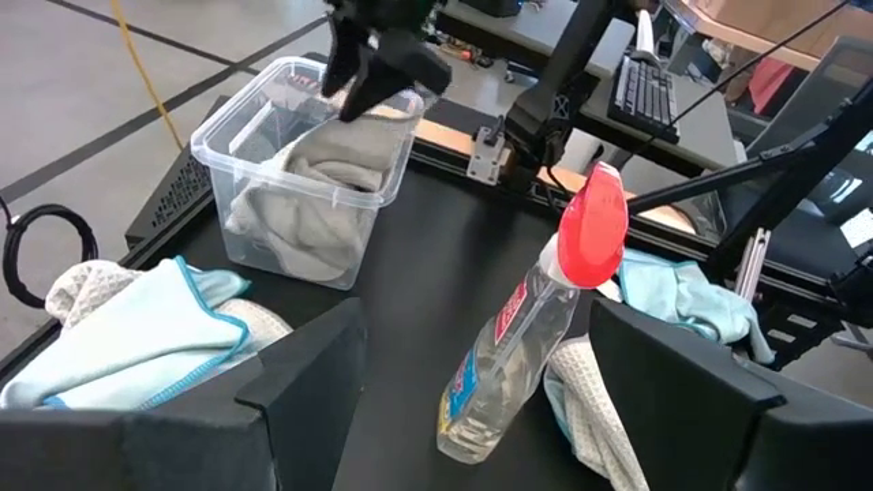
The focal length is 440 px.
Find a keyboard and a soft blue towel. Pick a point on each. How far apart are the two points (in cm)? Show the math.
Keyboard: at (644, 96), depth ≈ 100.7 cm
Soft blue towel: at (669, 291), depth ≈ 60.0 cm
Gap across the image ≈ 43.9 cm
Depth gap = 100.7 − 60.0 = 40.7 cm
Straight-line distance = √(gap across the image² + depth gap²) = √(43.9² + 40.7²) = 59.9 cm
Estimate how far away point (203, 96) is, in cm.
243.6
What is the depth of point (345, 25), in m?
0.42
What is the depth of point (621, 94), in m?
0.97
